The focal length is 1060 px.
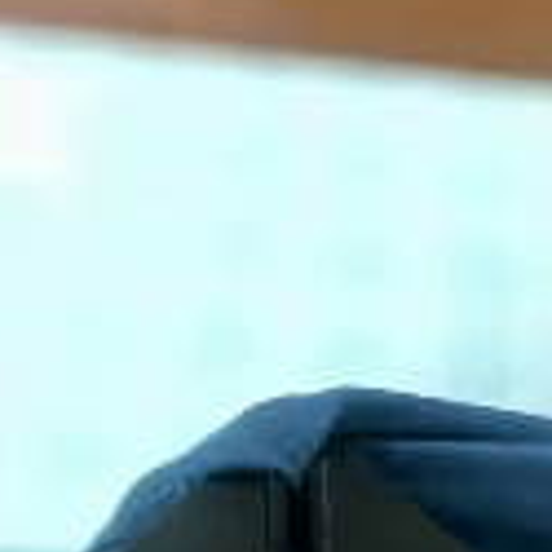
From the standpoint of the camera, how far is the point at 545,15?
777mm

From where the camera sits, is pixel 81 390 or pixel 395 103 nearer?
pixel 81 390

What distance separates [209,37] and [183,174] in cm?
11.9

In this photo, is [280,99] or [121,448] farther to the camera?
[280,99]

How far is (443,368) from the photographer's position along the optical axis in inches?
24.96

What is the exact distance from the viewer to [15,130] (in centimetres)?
71.2

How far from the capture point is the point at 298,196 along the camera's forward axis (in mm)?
696

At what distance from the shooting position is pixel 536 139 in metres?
0.73

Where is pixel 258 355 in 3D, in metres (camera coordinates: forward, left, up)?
(0.637, 0.011, -0.048)

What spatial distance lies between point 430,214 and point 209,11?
0.22 meters

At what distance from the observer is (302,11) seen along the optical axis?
0.77 m

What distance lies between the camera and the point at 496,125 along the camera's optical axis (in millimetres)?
731

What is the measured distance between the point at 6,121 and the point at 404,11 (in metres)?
0.29

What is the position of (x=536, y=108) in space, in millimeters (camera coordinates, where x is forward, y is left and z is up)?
(737, -181, 117)

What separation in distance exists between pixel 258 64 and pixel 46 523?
0.35 meters

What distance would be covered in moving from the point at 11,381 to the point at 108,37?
0.27 meters

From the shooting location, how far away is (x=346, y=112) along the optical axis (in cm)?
72.7

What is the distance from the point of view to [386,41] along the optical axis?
0.76m

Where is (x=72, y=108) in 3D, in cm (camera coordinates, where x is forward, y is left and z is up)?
(72.2, 13.6, 11.3)

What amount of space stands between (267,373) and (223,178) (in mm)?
141

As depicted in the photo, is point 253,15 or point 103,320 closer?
point 103,320
